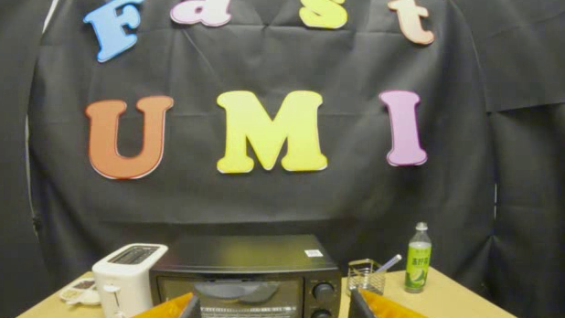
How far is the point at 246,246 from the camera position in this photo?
588mm

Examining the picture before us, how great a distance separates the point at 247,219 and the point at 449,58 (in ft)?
3.529

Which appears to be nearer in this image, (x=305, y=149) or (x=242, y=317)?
(x=242, y=317)

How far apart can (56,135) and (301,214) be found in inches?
36.25

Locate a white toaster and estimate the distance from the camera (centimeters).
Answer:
(127,278), 46.3 centimeters

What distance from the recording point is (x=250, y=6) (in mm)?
1039

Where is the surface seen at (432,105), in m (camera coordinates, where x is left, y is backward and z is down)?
(-0.558, -1.005, -0.241)

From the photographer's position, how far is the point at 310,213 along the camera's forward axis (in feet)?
3.008

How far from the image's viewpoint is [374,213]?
946 millimetres

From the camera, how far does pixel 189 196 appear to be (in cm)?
89.4

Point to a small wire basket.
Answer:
(361, 274)

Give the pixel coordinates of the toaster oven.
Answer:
(249, 287)

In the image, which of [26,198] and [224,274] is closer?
[224,274]

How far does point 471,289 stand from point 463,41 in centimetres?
121.1

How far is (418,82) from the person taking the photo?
101.9 centimetres

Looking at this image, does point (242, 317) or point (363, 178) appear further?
point (363, 178)

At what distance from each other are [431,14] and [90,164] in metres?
1.546

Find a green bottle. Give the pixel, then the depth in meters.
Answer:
(418,259), 0.642 meters

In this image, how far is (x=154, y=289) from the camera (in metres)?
0.426

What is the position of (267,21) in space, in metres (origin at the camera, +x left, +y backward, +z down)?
(0.054, -1.040, -0.611)

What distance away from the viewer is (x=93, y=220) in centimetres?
83.7
